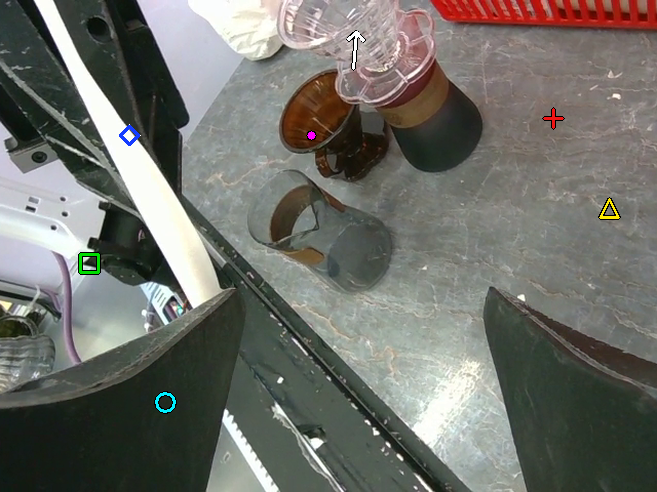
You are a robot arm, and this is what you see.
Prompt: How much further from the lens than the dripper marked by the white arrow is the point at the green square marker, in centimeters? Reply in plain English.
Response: About 23 cm.

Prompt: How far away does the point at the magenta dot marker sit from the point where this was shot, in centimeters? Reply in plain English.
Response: I'd estimate 53 cm.

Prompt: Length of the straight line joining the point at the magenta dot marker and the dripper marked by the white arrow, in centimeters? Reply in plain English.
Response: It comes to 22 cm.

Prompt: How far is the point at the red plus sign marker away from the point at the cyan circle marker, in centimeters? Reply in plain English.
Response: My estimate is 42 cm.

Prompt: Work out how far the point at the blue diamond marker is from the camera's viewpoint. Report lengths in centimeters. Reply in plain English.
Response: 16 cm.

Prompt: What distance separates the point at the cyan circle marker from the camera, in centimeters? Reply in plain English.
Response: That's 10 cm.

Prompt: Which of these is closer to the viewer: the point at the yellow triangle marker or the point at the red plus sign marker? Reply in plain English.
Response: The point at the yellow triangle marker is closer to the camera.

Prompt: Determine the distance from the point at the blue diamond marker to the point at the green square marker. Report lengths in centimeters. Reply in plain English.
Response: ~43 cm

